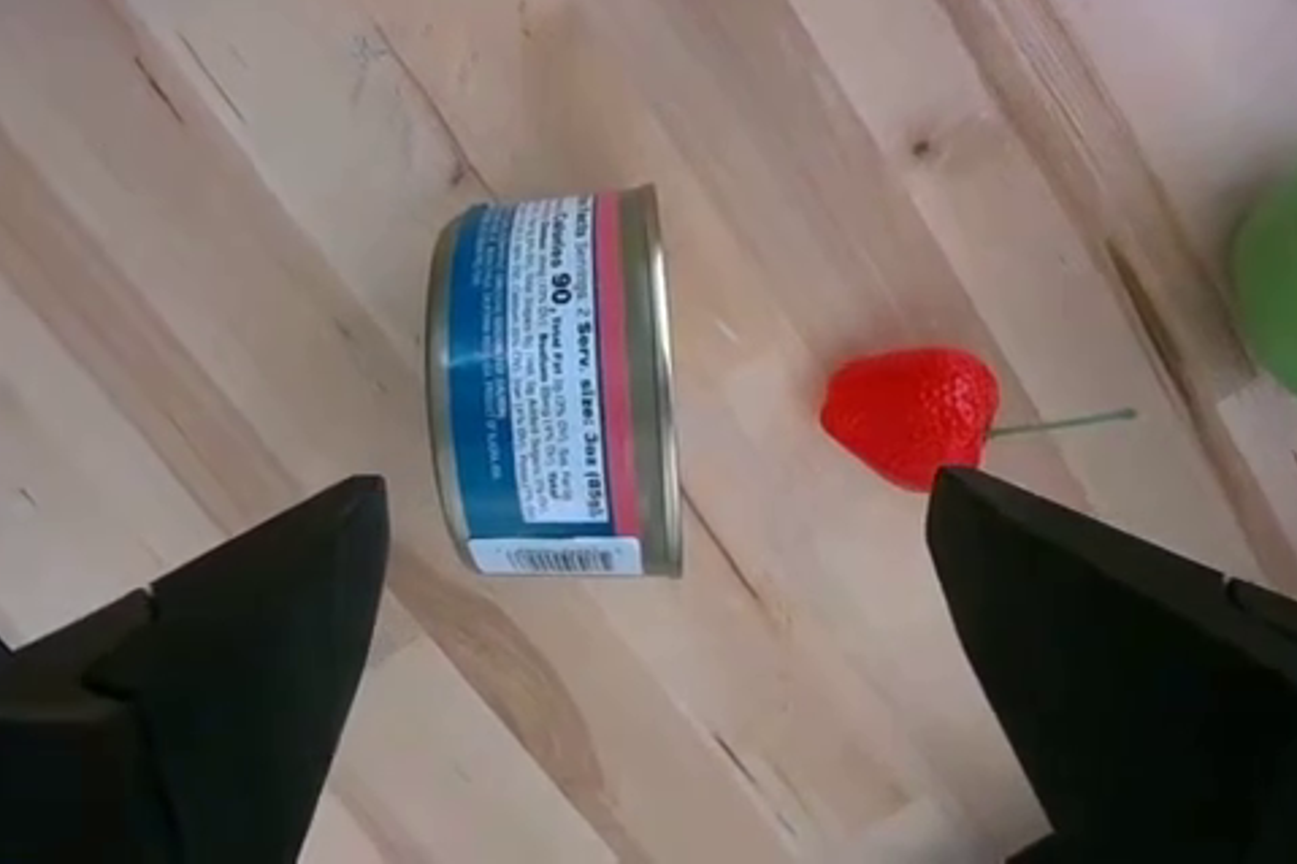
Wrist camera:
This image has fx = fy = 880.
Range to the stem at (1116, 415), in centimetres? 24.6 cm
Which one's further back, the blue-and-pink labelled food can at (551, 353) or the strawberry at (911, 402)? The strawberry
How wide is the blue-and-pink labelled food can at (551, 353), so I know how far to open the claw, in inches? 1.7 in
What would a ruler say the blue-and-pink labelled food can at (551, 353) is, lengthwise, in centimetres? 7.3 cm
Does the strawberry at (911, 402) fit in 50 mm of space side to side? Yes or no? Yes
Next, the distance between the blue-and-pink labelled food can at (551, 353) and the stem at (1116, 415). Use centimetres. 17.9 cm
